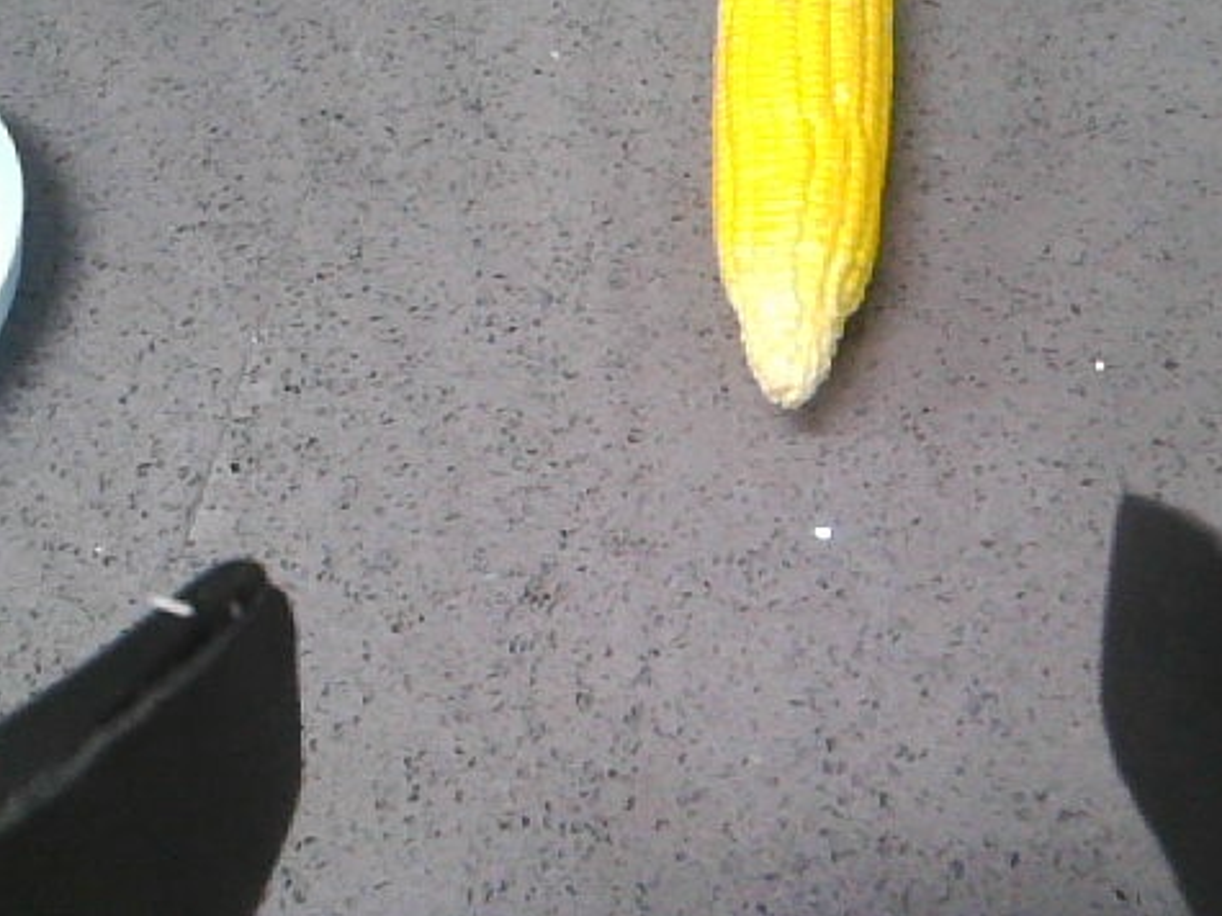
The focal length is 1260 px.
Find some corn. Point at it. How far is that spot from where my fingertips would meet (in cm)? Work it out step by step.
Where the fingertips would meet: at (716, 642), depth ≈ 11.7 cm
Corn: at (803, 29), depth ≈ 33.9 cm
Ahead = object depth − fingertip depth = 33.9 − 11.7 = 22.2 cm
Right of the fingertips ≈ 2.9 cm
Down from the fingertips ≈ -10.3 cm
Total distance = √(ahead² + right² + down²) = √(22.2² + 2.9² + (-10.3)²) = 24.6 cm
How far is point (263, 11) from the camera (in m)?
0.42
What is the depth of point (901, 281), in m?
0.34
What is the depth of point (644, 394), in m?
0.32
